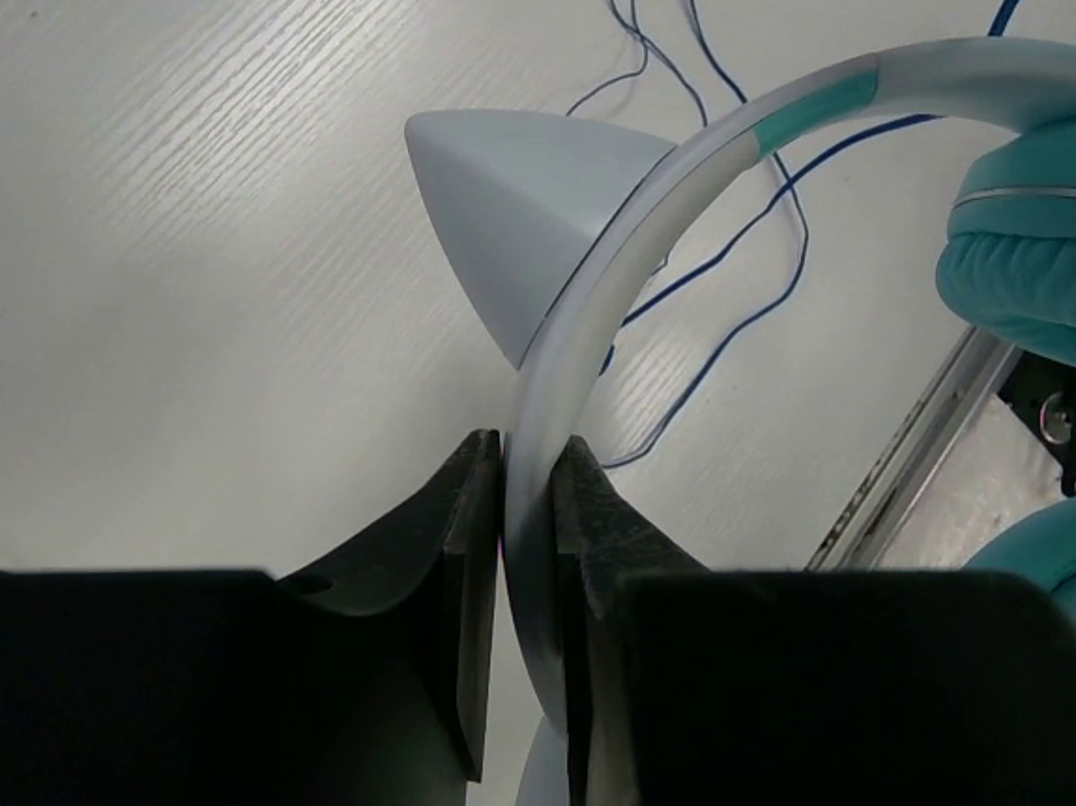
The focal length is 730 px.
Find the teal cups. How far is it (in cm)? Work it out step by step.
Pixel: (1056, 264)
Endpoints: (1042, 107), (1042, 354)
Span in pixels = 354 − 107 = 247 px
True span ≈ 4.7 cm
Depth = focal length × true span ÷ span in pixels = 730 × 4.7 ÷ 247 = 13.9 cm
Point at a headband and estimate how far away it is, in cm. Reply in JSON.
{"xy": [571, 339], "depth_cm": 12.4}
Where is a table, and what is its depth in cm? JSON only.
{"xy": [813, 21], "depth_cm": 35.8}
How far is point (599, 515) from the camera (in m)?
0.099
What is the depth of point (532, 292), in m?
0.130
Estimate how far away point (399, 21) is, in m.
0.293
